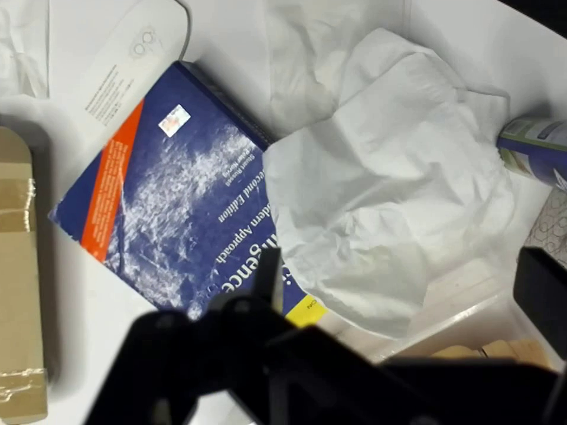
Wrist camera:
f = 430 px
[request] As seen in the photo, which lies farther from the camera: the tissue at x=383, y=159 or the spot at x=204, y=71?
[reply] the spot at x=204, y=71
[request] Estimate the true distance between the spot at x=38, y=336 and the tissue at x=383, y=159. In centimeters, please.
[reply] about 35.4 centimeters
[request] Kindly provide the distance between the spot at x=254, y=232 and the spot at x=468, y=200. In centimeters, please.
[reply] about 17.8 centimeters
